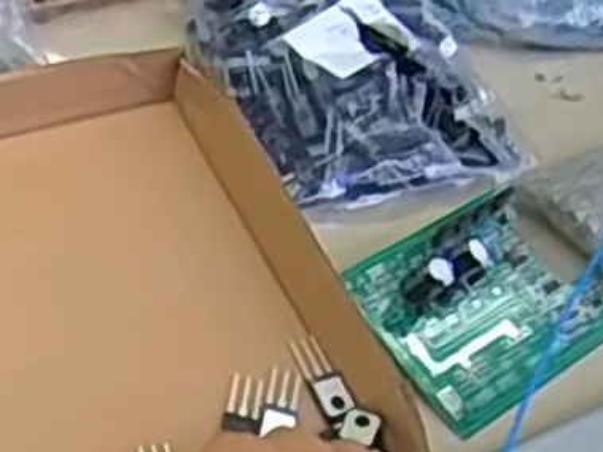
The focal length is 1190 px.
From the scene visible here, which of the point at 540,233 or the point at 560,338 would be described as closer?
the point at 560,338

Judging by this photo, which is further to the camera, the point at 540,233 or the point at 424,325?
the point at 540,233

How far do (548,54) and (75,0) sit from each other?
308 millimetres

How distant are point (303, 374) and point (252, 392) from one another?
0.032m

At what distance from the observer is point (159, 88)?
0.568 meters

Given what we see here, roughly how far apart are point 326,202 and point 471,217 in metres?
0.076

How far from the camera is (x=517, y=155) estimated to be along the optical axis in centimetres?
67.8

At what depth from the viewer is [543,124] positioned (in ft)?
2.461

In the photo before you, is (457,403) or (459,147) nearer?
(457,403)

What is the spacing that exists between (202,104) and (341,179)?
0.094 meters

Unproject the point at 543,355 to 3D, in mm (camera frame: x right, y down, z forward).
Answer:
(116, 63, 578)

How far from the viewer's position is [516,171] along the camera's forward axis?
26.32 inches

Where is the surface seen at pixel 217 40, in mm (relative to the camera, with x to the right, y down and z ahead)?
(-50, -109, 701)

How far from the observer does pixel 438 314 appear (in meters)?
0.571

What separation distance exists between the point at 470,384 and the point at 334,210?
12.7 centimetres

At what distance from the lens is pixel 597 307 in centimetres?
60.8

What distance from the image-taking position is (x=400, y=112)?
65.8 cm

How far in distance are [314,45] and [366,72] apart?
3.6cm

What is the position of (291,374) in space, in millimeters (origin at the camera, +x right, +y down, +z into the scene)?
(-4, 65, 519)

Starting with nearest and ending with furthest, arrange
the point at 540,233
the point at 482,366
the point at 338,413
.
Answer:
1. the point at 338,413
2. the point at 482,366
3. the point at 540,233

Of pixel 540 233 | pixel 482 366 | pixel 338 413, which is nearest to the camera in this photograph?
pixel 338 413

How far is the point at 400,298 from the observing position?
0.570m

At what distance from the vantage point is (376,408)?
1.665ft
